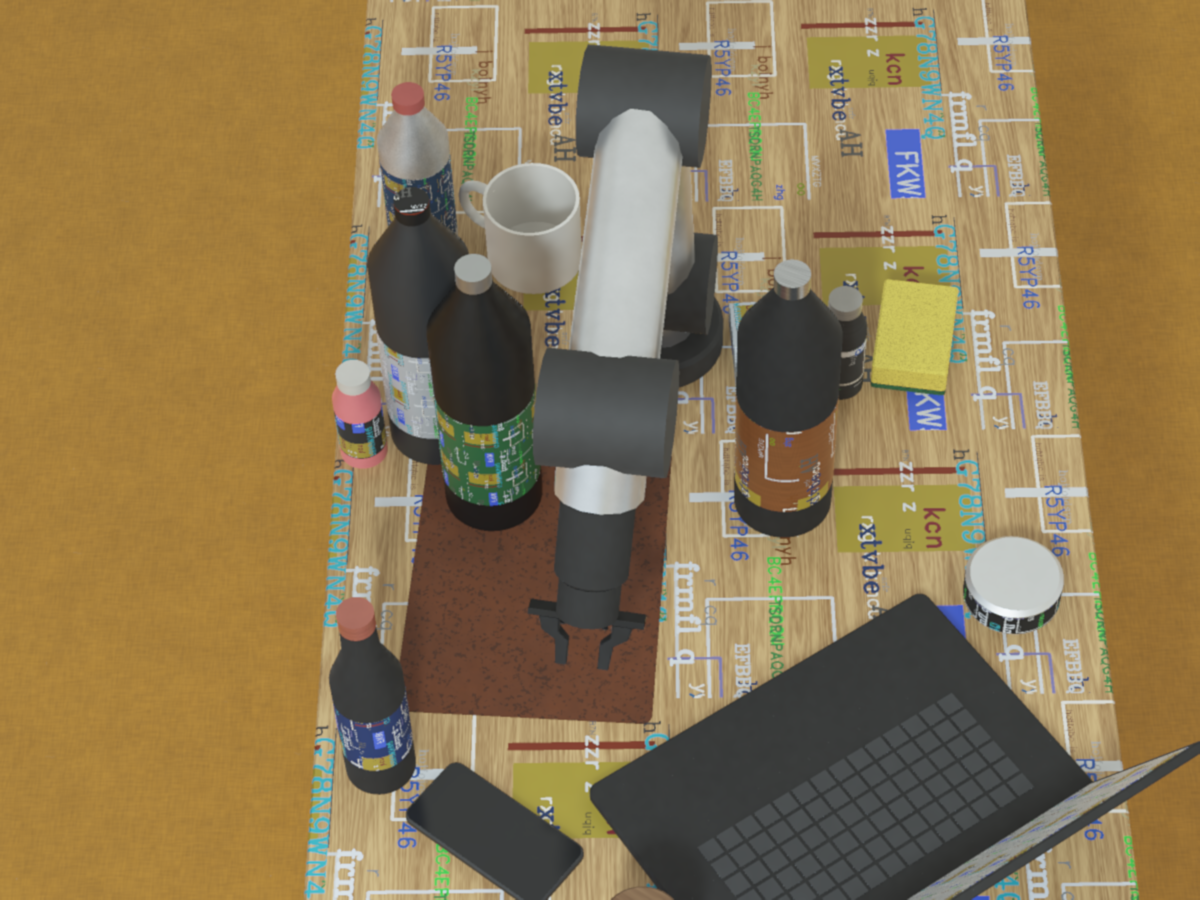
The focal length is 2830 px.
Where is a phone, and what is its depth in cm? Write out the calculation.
Position in the image: (494, 834)
Edges: (427, 787), (562, 882)
Apparent size = √((562 - 427)² + (882 - 787)²) = 165 px
True size ≈ 14.4 cm
Distance = focal length × true size / apparent size = 2830 × 14.4 / 165 = 247.0 cm
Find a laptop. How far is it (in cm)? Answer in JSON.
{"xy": [862, 778], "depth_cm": 236.0}
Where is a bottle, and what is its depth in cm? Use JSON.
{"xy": [404, 314], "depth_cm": 241.1}
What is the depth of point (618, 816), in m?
2.345
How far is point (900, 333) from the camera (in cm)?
261.7
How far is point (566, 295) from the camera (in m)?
2.698
